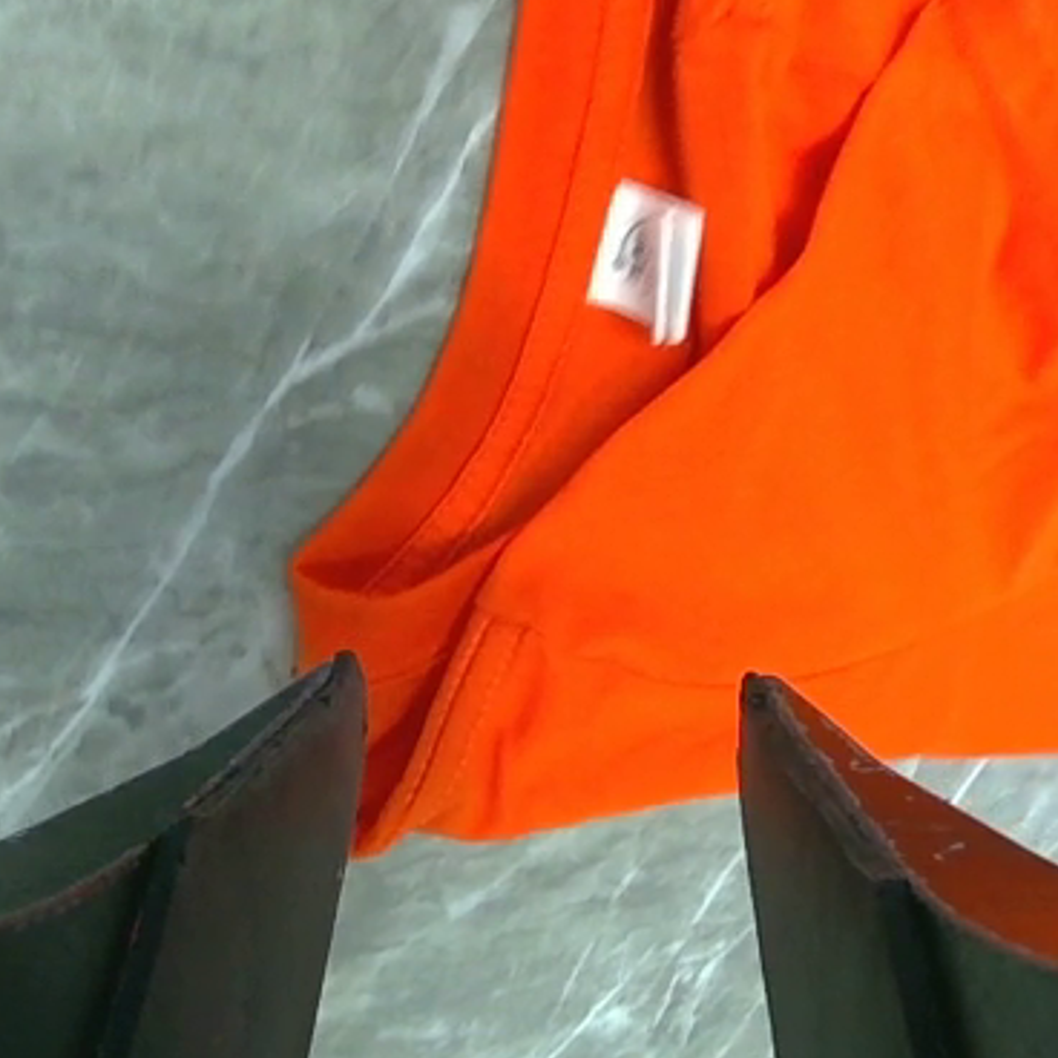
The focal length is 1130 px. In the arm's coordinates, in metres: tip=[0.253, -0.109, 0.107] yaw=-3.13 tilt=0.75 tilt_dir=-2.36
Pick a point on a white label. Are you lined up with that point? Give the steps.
White label: pixel (645, 265)
Spot straight below the gripper: (293, 489)
Error right in the image ≈ 0.077 m
Error up in the image ≈ 0.040 m
Image right, in the arm's axes = (cos(yaw), sin(yaw)) = (cos(-3.13), sin(-3.13)) = (-1.000, -0.012)
Image up, in the arm's axes = (-sin(yaw), cos(yaw)) = (0.012, -1.000)
Move = error right × image right + error up × image up = 0.077 × (-1.000, -0.012) + 0.040 × (0.012, -1.000) = (-0.077, -0.041) m
Target = tip + move = (0.253, -0.109) + (-0.077, -0.041) = (0.176, -0.150) m
Distance to move = √((-0.077)² + (-0.041)²) = 0.087 m
Lined up (within 0.02 m)? 0.087 ≥ 0.02, so no
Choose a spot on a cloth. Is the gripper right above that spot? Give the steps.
Cloth: pixel (938, 478)
Spot straight below the gripper: (293, 489)
Error right in the image ≈ 0.166 m
Error up in the image ≈ -0.019 m
Image right, in the arm's axes = (cos(yaw), sin(yaw)) = (cos(-3.13), sin(-3.13)) = (-1.000, -0.012)
Image up, in the arm's axes = (-sin(yaw), cos(yaw)) = (0.012, -1.000)
Move = error right × image right + error up × image up = 0.166 × (-1.000, -0.012) + (-0.019) × (0.012, -1.000) = (-0.166, 0.017) m
Target = tip + move = (0.253, -0.109) + (-0.166, 0.017) = (0.087, -0.092) m
Distance to move = √((-0.166)² + 0.017²) = 0.167 m
Lined up (within 0.02 m)? 0.167 ≥ 0.02, so no
